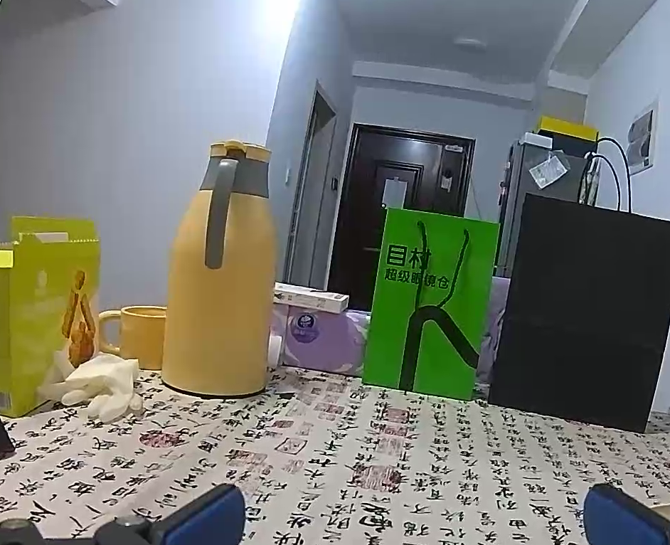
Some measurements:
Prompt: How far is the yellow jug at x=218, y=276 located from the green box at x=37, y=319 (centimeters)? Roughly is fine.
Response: 23

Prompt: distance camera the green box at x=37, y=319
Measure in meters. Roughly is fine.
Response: 0.52

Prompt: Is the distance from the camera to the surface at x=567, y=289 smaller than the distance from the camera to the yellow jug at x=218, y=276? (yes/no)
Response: no

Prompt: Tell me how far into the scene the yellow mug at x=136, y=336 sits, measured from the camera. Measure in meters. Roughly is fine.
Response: 0.75

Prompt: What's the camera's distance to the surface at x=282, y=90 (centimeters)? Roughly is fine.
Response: 327

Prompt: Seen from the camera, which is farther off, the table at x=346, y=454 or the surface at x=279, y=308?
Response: surface at x=279, y=308

